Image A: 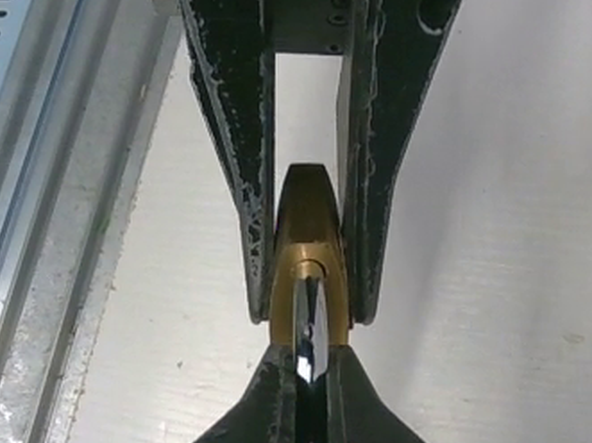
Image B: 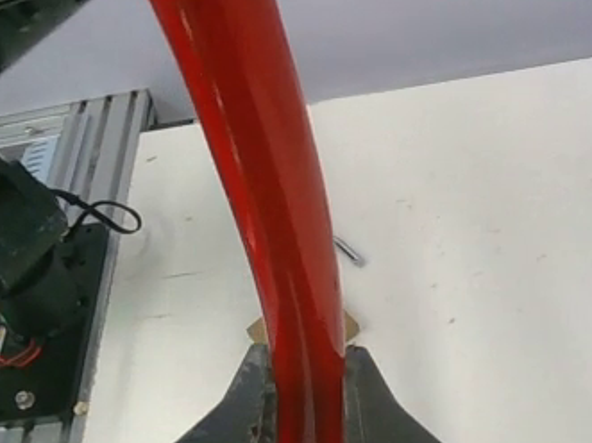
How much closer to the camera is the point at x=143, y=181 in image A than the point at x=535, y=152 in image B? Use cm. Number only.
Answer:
29.0
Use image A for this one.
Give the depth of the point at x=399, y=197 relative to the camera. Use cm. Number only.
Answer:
28.2
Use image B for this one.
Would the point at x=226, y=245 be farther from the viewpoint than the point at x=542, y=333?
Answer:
Yes.
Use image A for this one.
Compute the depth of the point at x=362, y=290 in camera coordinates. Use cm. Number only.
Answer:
16.9
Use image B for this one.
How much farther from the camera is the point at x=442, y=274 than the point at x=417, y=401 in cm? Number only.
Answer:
7.2
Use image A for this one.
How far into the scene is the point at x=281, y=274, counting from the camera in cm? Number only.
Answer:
15.0
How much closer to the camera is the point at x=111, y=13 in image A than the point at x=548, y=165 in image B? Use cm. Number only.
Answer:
23.4
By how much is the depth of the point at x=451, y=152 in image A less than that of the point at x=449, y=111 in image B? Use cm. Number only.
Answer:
38.3
